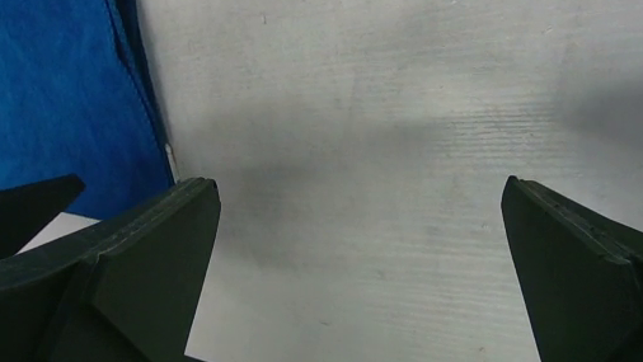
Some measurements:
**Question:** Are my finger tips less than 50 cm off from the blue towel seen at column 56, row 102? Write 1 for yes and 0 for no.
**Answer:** 1

